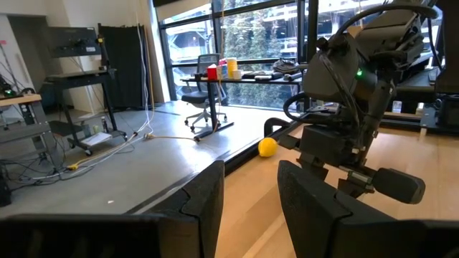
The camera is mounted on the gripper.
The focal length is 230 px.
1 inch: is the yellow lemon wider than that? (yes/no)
yes
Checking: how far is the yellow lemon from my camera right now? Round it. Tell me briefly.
The yellow lemon appears at a camera distance of 21 inches.
